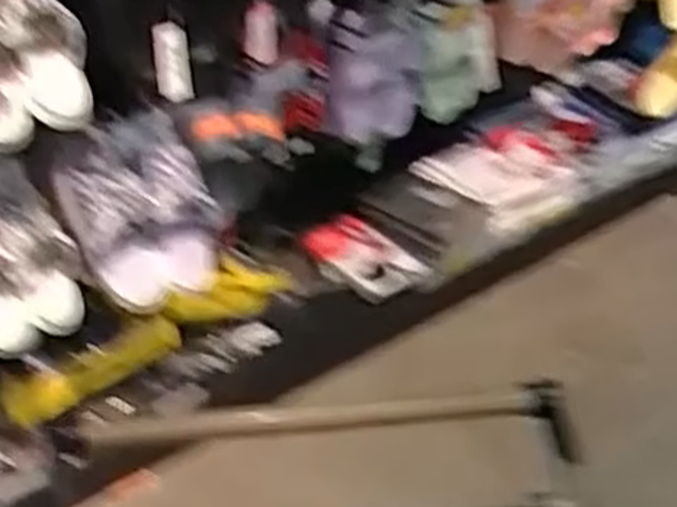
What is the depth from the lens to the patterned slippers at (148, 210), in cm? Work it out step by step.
Edges: (101, 125), (179, 291)
Actual span parallel to the image plane ≈ 25.8 cm
Span in pixels = √((179 − 101)² + (291 − 125)²) = 183 px
Focal length ≈ 1040 px
Depth = focal length × actual span ÷ span in pixels = 1040 × 25.8 ÷ 183 = 146.6 cm
